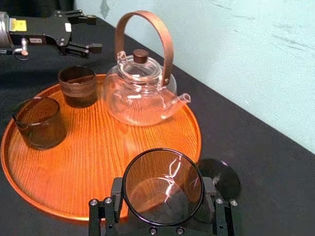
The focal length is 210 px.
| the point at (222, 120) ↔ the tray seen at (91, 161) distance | 27.0 centimeters |
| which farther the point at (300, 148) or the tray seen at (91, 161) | The point at (300, 148) |
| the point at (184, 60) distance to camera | 56.6 centimeters |
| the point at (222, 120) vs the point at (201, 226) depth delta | 18.0 centimeters |
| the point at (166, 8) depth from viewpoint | 54.0 centimeters |
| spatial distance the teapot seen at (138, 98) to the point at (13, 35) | 23.8 centimeters |
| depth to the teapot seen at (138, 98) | 35.3 centimeters |
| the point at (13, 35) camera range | 34.8 centimeters |
